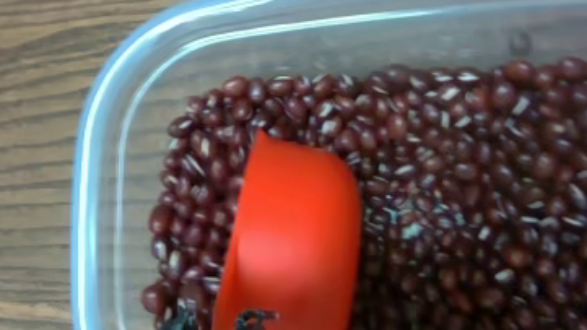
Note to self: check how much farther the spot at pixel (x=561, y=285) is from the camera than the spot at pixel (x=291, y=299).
It's 3.2 cm farther away.
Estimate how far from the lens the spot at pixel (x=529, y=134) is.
Depth: 15.4 cm.
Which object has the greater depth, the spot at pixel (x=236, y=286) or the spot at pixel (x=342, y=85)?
I'd go with the spot at pixel (x=342, y=85).
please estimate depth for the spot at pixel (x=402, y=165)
Estimated at 16.0 cm.
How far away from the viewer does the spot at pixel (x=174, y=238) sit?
15.3 cm, roughly.
